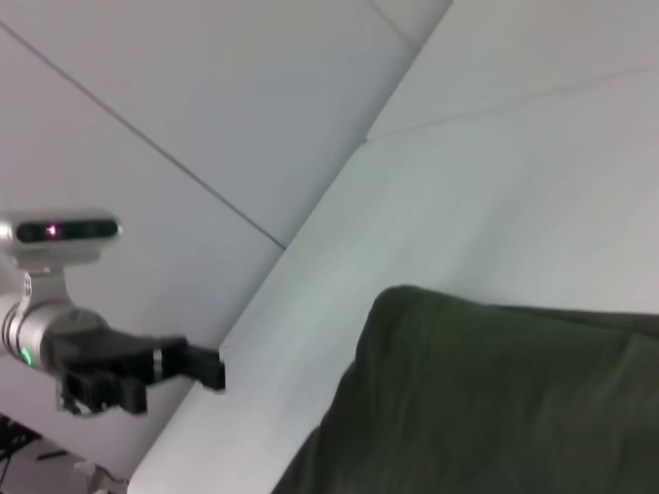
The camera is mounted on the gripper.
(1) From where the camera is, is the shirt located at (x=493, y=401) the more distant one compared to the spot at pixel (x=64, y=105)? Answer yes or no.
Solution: no
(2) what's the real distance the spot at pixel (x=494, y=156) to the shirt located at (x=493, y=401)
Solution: 0.305 m
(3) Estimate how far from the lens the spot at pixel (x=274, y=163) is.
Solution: 0.956 m
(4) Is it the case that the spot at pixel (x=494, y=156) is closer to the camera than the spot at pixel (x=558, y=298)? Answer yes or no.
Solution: no
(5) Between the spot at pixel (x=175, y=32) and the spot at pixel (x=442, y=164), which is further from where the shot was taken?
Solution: the spot at pixel (x=175, y=32)
